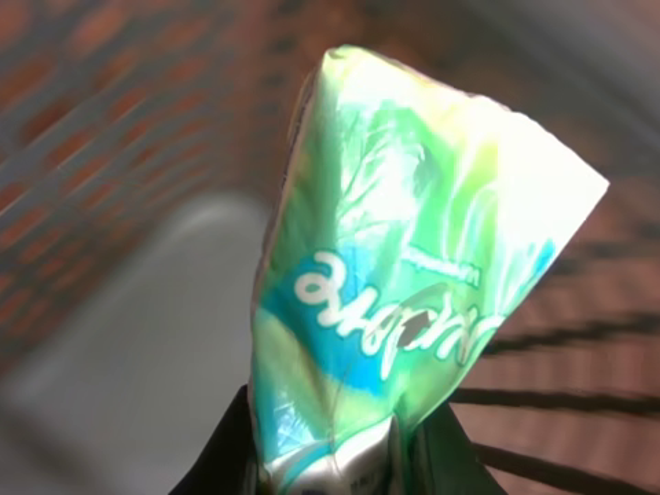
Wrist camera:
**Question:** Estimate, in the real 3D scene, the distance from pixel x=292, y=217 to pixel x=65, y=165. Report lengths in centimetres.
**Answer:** 18.1 centimetres

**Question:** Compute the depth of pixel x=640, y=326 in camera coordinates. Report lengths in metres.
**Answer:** 0.193 metres

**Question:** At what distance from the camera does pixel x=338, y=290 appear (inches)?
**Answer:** 2.6 inches

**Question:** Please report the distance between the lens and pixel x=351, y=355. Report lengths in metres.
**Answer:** 0.066 metres

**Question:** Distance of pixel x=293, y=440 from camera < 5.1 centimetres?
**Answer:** No

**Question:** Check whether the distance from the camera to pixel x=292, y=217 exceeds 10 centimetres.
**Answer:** No

